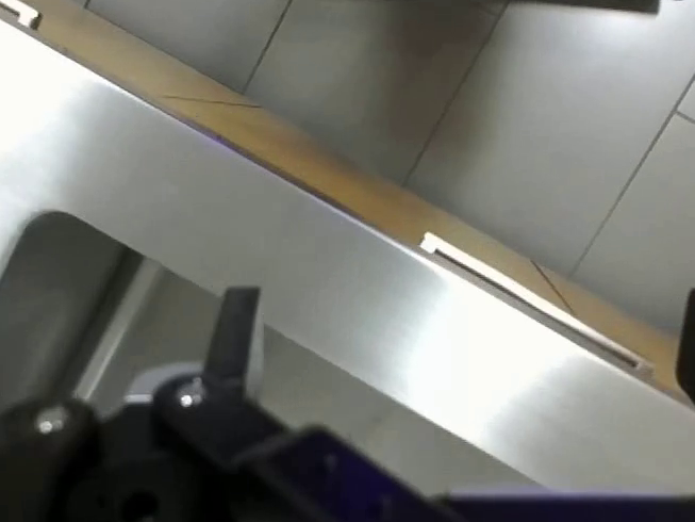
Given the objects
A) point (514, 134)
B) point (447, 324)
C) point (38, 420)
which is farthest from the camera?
point (514, 134)

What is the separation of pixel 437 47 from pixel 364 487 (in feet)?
4.027

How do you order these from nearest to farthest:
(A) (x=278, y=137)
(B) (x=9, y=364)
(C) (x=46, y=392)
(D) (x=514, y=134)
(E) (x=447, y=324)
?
(E) (x=447, y=324) < (B) (x=9, y=364) < (C) (x=46, y=392) < (A) (x=278, y=137) < (D) (x=514, y=134)

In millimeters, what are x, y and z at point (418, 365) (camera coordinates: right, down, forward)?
(39, 58, 440)

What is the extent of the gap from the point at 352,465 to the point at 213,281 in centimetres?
36.0

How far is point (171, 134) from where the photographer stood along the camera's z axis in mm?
432

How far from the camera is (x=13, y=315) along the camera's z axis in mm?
509

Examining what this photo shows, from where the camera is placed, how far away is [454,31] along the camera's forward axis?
1.244 meters

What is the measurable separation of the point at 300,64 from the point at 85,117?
88.0cm

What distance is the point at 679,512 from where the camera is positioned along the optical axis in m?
0.096

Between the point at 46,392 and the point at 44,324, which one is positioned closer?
the point at 44,324

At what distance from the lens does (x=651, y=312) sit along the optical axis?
1.282m

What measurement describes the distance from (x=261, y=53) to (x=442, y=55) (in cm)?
29.7

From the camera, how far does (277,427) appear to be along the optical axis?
106 mm

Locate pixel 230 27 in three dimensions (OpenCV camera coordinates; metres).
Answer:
(-0.195, -0.388, 1.277)

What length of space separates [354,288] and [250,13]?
951 mm

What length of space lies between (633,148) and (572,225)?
15.3 cm

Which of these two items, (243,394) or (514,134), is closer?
(243,394)

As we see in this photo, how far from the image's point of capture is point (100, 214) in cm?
44.5

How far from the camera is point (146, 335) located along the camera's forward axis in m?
0.717

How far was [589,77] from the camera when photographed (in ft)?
4.050

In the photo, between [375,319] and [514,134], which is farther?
[514,134]

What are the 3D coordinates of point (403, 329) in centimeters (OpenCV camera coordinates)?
(3.1, 3.8, 43.7)
